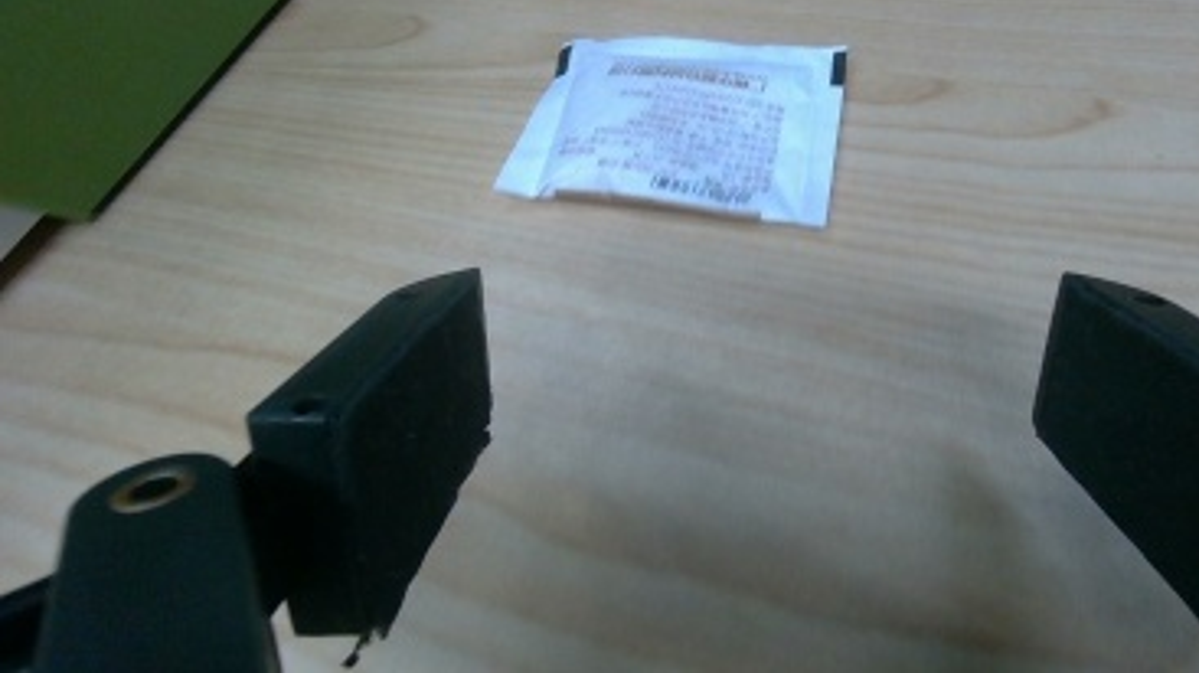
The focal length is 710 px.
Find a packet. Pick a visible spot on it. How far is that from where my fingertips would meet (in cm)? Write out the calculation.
Where the fingertips would meet: pixel (747, 321), depth ≈ 11.2 cm
Packet: pixel (674, 122), depth ≈ 15.4 cm
Forward = object depth - fingertip depth = 15.4 - 11.2 = 4.2 cm
Right of the fingertips ≈ -1.2 cm
Down from the fingertips ≈ -4.1 cm
Straight-line distance = sqrt(forward^2 + right^2 + down^2) = sqrt(4.2^2 + (-1.2)^2 + (-4.1)^2) = 6.0 cm
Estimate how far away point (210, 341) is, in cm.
14.1
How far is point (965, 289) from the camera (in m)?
0.130
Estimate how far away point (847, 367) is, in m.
0.124
